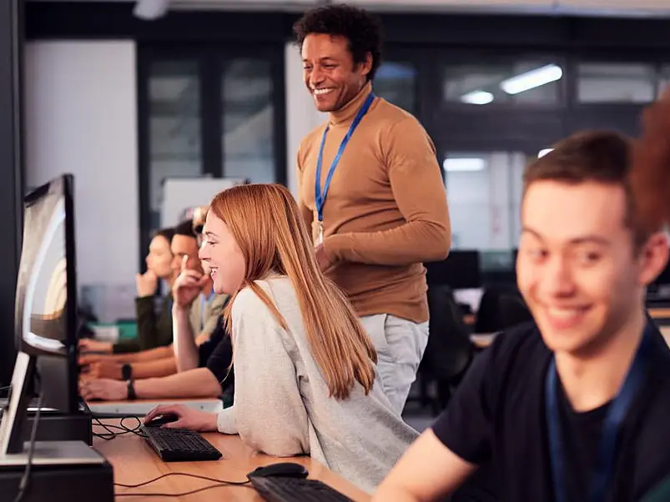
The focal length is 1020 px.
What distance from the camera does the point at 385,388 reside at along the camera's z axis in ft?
8.34

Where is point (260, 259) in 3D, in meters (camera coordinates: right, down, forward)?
(-0.16, 0.02, 2.21)

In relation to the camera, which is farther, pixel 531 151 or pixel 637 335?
pixel 531 151

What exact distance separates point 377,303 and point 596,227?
1528mm

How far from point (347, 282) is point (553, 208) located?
1535 millimetres

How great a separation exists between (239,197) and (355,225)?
534 millimetres

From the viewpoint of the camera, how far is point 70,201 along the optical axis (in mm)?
1396

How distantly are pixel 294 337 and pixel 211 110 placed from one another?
253 inches

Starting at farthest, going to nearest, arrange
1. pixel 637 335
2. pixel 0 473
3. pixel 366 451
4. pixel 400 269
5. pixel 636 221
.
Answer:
pixel 400 269 → pixel 366 451 → pixel 0 473 → pixel 637 335 → pixel 636 221

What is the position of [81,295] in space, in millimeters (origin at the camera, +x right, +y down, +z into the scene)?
(-1972, 347, 7935)

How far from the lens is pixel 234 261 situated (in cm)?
221

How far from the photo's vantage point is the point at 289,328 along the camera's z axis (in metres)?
2.04

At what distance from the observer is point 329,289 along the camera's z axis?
7.13 ft

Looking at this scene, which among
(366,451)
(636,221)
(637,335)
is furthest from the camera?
(366,451)

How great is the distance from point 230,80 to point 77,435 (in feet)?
22.1

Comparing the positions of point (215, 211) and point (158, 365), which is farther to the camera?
point (158, 365)

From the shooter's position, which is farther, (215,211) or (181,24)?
(181,24)

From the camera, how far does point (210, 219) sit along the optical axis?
2.26 meters

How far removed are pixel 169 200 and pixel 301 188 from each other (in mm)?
4779

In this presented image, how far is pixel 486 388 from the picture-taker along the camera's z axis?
4.32 ft

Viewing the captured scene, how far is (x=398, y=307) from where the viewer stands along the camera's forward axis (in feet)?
8.59

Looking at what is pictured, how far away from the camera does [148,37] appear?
812cm

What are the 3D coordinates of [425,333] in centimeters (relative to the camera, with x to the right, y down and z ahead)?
(24, 22, 268)
